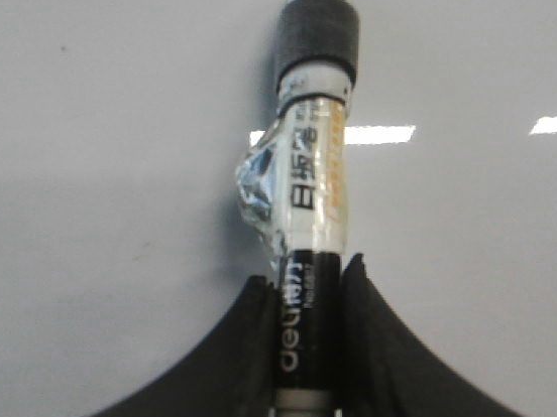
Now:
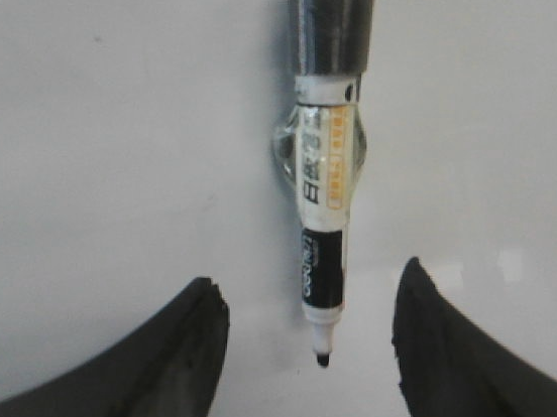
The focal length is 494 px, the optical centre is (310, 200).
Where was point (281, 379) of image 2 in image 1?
out of view
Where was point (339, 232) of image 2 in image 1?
moved
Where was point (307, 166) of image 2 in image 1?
moved
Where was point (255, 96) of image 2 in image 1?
[225, 134]
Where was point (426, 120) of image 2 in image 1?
[405, 187]
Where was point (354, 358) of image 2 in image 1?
out of view
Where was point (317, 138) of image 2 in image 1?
moved
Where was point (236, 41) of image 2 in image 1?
[213, 75]
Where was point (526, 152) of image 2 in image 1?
[511, 238]
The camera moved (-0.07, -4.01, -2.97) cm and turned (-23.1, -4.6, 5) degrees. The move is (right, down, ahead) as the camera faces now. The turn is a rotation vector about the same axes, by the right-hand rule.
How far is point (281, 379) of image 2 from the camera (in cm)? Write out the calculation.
Same point in image 1: out of view, so can't triangulate
Depth by eye: about 21.3 cm
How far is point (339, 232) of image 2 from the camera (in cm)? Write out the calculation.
Same point in image 1: it moved, so can't triangulate
Depth by eye: about 15.5 cm
